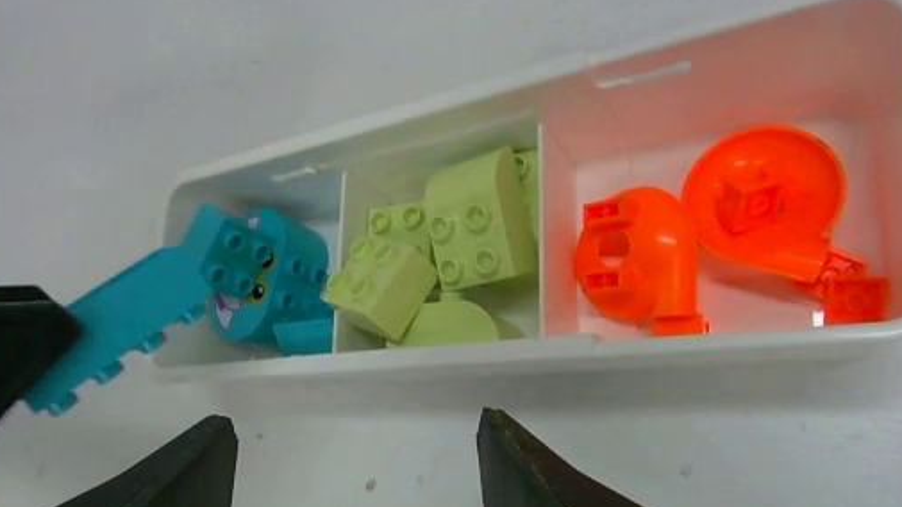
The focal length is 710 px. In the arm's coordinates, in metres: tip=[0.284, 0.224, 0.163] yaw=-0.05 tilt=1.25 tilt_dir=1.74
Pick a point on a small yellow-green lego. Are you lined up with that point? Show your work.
Small yellow-green lego: pixel (386, 279)
Where the gripper would land if it went straight down: (576, 484)
Gap right in the image ≈ -0.044 m
Gap up in the image ≈ 0.071 m
Image right, in the arm's axes = (cos(yaw), sin(yaw)) = (cos(-0.05), sin(-0.05)) = (0.999, -0.050)
Image up, in the arm's axes = (-sin(yaw), cos(yaw)) = (0.050, 0.999)
Move = gap right × image right + gap up × image up = -0.044 × (0.999, -0.050) + 0.071 × (0.050, 0.999) = (-0.040, 0.073) m
Goal = tip + move = (0.284, 0.224) + (-0.040, 0.073) = (0.244, 0.297) m
Length of the move = √((-0.040)² + 0.073²) = 0.083 m
Lined up (within 0.02 m)? 0.083 ≥ 0.02, so no
